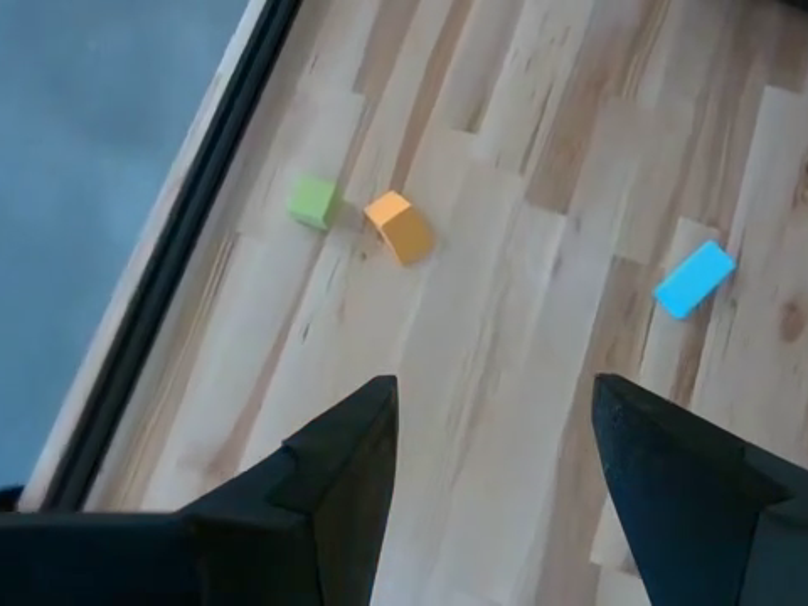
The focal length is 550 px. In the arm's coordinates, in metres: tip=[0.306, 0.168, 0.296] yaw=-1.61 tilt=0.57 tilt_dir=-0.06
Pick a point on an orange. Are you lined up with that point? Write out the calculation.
Orange: at (396, 226)
Going straight down, the gripper lands at: (464, 423)
Error right in the image ~ -0.051 m
Error up in the image ~ 0.145 m
Image right, in the arm's axes = (cos(yaw), sin(yaw)) = (cos(-1.61), sin(-1.61)) = (-0.039, -0.999)
Image up, in the arm's axes = (-sin(yaw), cos(yaw)) = (0.999, -0.039)
Move = error right * image right + error up * image up = -0.051 * (-0.039, -0.999) + 0.145 * (0.999, -0.039) = (0.147, 0.045) m
New position = tip + move = (0.306, 0.168) + (0.147, 0.045) = (0.453, 0.213) m
Distance to move = sqrt(0.147**2 + 0.045**2) = 0.154 m
Lined up (within 0.02 m)? 0.154 >= 0.02, so no
